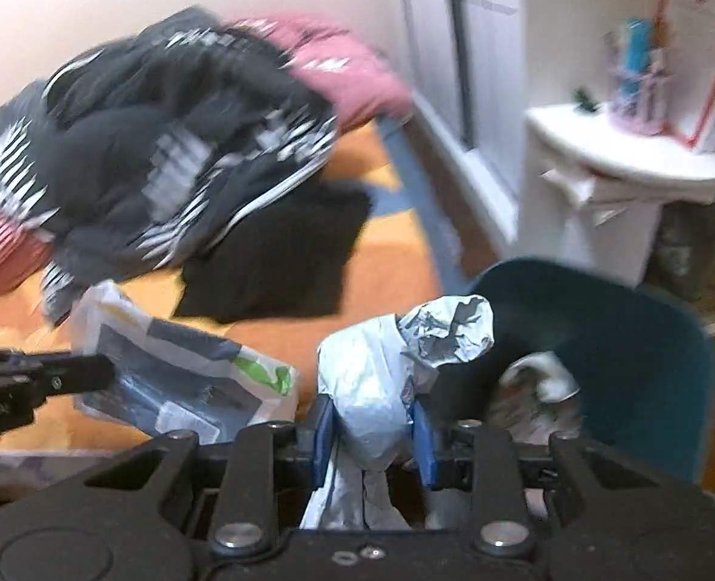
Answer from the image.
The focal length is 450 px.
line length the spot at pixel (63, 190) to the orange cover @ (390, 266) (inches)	21
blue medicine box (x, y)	Not in this picture.
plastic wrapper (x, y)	(172, 372)
